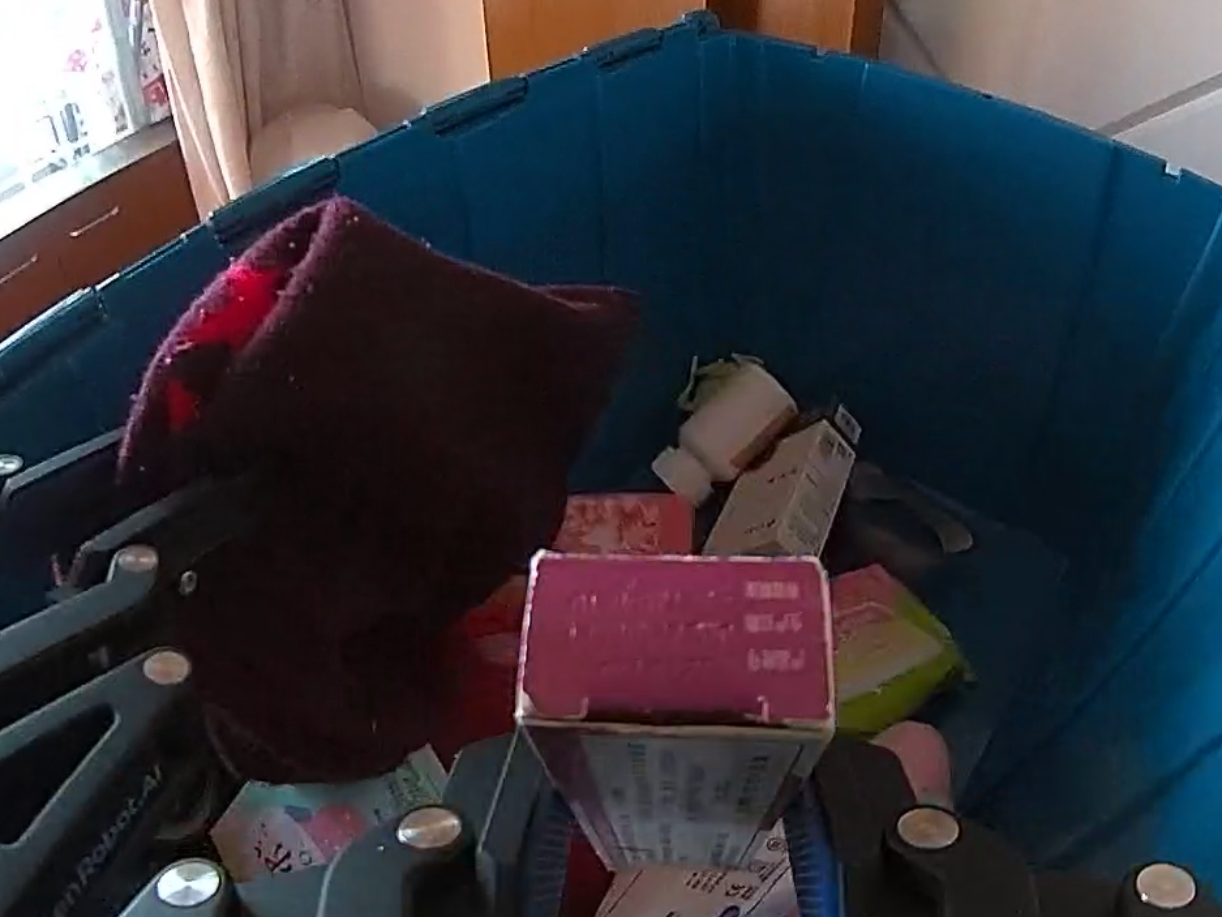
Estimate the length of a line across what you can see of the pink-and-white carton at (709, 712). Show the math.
True span: about 3.0 cm
Edge pixels: (515, 712), (835, 712)
Span in pixels = 835 - 515 = 320 px
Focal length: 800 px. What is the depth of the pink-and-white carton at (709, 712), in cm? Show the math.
Distance = focal length * true span / span in pixels = 800 * 3.0 / 320 = 7.5 cm
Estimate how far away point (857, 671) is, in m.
0.407
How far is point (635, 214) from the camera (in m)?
0.468
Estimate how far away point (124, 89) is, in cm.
111.3
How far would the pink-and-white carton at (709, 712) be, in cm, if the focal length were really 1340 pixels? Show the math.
Distance = focal length * true span / span in pixels = 1340 * 3.0 / 320 = 12.6 cm
